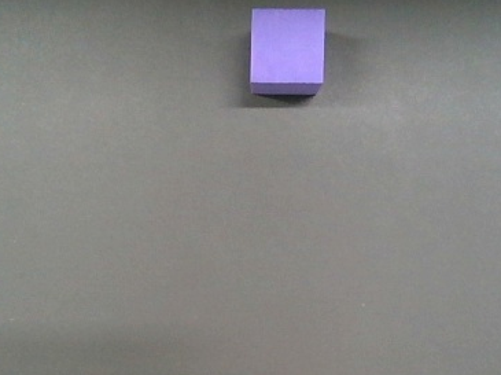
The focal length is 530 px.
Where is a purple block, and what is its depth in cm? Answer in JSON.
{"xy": [286, 35], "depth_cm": 44.0}
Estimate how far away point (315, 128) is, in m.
0.51
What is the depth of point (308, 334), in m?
0.54
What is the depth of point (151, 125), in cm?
51.1
